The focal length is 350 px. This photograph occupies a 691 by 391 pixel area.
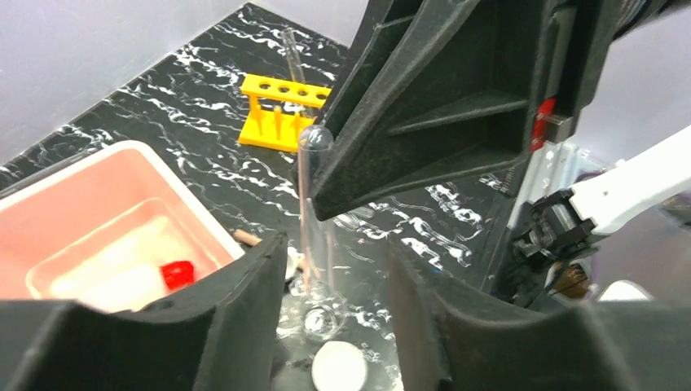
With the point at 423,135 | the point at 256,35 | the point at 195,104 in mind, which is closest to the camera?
the point at 423,135

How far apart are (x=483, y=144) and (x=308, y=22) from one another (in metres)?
0.799

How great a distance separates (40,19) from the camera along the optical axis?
19.79 inches

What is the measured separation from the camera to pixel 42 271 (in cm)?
43.6

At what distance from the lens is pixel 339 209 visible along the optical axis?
4.83 inches

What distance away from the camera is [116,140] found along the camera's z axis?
598 mm

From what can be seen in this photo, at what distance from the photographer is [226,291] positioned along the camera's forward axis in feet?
0.301

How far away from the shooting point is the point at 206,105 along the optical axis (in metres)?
0.663

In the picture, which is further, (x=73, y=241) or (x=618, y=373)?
(x=73, y=241)

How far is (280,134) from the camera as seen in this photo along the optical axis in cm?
62.6

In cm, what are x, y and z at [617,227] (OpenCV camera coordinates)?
(33.5, 3.5, 41.9)

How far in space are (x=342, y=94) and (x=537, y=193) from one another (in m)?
0.632

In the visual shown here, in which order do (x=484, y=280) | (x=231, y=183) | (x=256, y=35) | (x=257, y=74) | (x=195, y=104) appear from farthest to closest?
1. (x=256, y=35)
2. (x=257, y=74)
3. (x=195, y=104)
4. (x=231, y=183)
5. (x=484, y=280)

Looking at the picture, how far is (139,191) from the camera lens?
0.478 m

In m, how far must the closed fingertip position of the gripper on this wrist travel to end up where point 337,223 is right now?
0.412

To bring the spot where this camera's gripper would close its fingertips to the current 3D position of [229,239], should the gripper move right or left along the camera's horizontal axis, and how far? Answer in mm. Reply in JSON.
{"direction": "left", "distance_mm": 113}

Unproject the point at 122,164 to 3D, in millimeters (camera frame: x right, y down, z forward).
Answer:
(-267, -43, 431)

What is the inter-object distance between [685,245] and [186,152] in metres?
0.882

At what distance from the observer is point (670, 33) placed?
517 millimetres

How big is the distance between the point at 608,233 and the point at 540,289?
0.145 meters

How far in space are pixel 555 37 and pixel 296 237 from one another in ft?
1.525

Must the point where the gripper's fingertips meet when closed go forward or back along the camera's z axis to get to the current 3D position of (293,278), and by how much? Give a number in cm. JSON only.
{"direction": "forward", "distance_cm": 35.4}

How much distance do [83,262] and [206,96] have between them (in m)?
0.360

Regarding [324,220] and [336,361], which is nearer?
[324,220]

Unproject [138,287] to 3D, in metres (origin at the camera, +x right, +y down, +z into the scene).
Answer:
(-0.243, 0.108, 0.424)

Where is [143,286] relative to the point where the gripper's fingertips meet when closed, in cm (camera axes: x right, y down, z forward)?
(-23.6, 8.9, 27.6)

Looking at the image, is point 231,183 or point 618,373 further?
point 231,183
